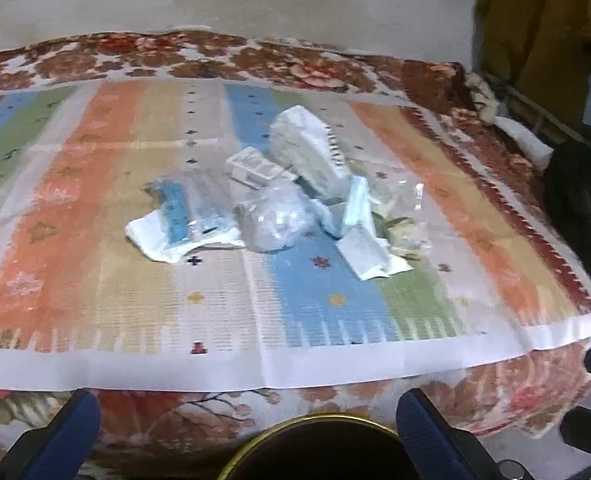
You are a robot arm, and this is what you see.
[INFO] the spot at pixel (498, 250) camera distance: 22.3 inches
[INFO] distance from camera to the spot at pixel (206, 301): 13.5 inches
[INFO] the spot at pixel (244, 401) z distance from camera: 11.4 inches
[INFO] which nearer the spot at pixel (350, 70) vs the spot at pixel (320, 400): the spot at pixel (320, 400)
[INFO] depth to the spot at pixel (511, 343): 16.2 inches
[INFO] the spot at pixel (320, 400) distance from the spot at pixel (206, 301): 5.7 inches
[INFO] Distance (the spot at pixel (511, 343), the spot at pixel (498, 250)): 8.1 inches
[INFO] sensor-to-spot at pixel (510, 274) distance: 20.4 inches
